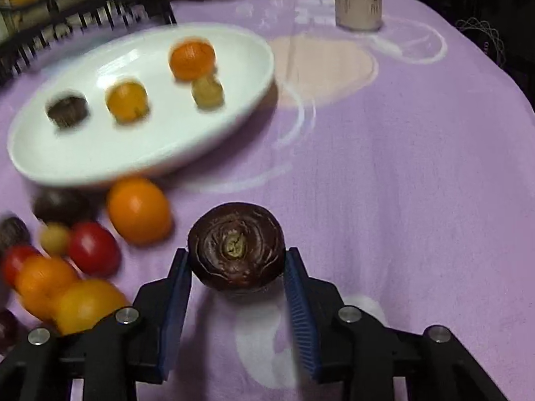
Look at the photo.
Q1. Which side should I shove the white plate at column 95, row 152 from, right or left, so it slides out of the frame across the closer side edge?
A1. right

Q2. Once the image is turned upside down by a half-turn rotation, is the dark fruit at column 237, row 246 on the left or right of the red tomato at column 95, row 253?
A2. left

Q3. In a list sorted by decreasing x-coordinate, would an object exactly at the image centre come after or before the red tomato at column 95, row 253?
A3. before

